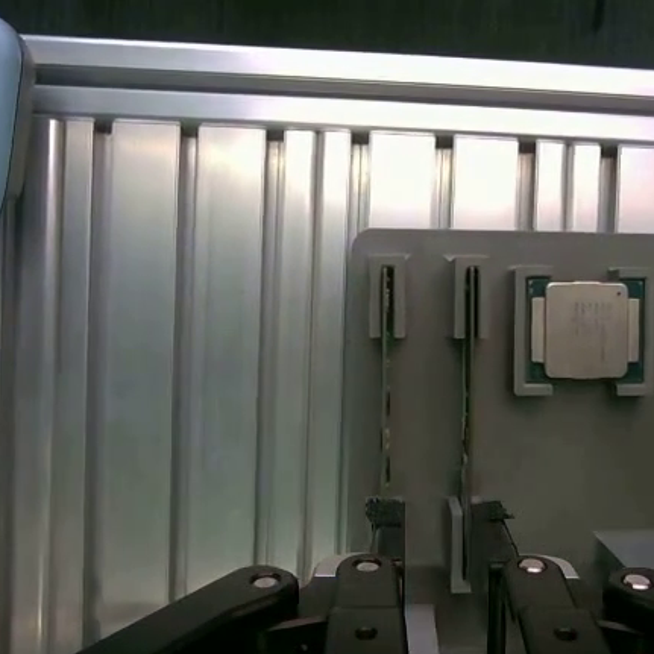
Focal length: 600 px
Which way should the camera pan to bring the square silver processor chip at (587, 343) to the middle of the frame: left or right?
right
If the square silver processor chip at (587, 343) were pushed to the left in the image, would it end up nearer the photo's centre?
yes
